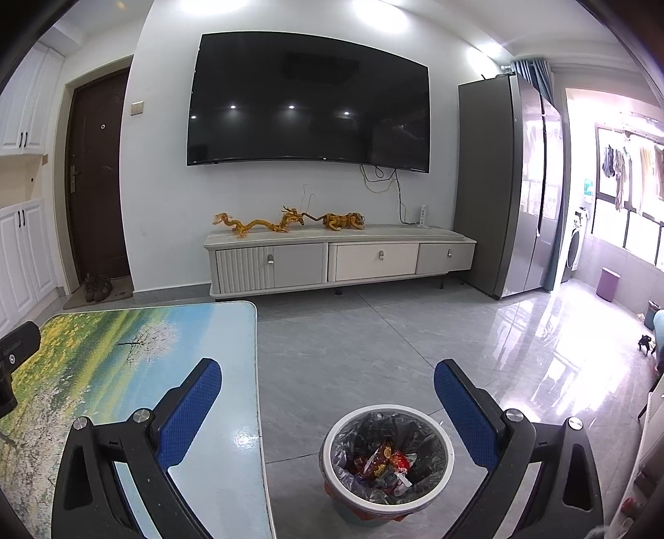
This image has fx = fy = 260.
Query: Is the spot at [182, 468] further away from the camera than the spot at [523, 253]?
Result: nope
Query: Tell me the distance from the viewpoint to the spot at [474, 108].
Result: approximately 5 ft
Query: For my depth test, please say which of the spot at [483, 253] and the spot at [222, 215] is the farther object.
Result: the spot at [483, 253]
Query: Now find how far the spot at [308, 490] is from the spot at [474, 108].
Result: approximately 8 ft
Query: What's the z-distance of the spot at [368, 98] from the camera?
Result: approximately 4 ft
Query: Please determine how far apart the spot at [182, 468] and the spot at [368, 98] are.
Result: approximately 6 ft
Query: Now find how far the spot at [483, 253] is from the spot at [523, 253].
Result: approximately 1 ft
